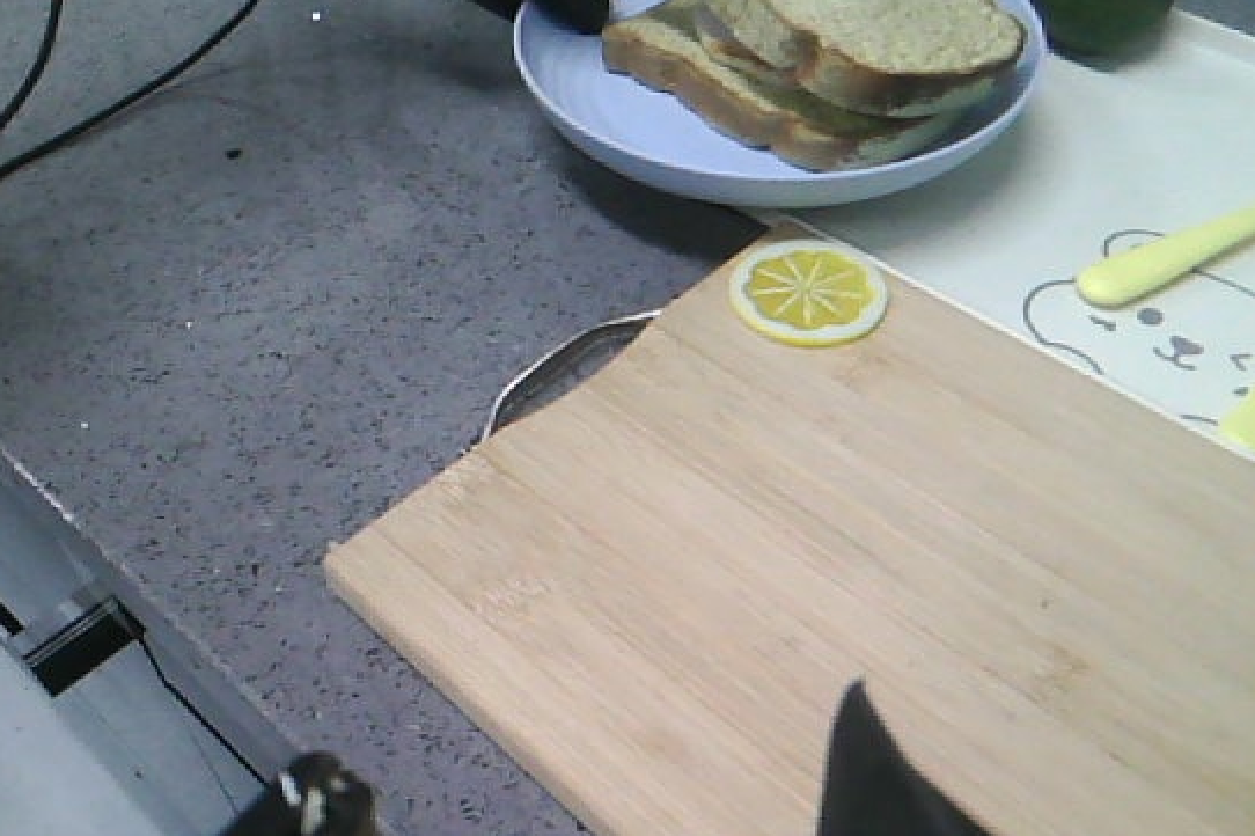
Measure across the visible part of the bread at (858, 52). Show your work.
True size ≈ 12.3 cm
Opposite edges: (716, 52), (1019, 52)
Apparent size = 1019 − 716 = 303 px
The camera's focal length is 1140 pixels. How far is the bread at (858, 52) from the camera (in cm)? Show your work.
Distance = focal length × true size ÷ apparent size = 1140 × 12.3 ÷ 303 = 46.3 cm
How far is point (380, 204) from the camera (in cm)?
49.7
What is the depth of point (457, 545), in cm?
35.9
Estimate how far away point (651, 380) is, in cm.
40.4
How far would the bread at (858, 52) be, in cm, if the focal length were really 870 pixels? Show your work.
Distance = focal length × true size ÷ apparent size = 870 × 12.3 ÷ 303 = 35.3 cm
